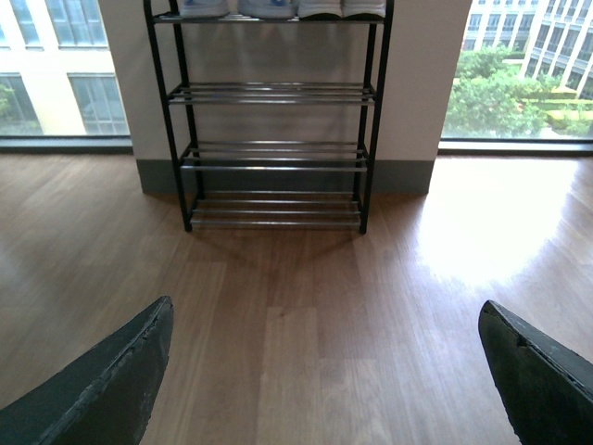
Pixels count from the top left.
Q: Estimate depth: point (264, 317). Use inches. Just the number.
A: 30.4
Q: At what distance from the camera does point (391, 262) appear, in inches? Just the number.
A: 36.4
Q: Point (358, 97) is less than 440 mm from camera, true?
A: No
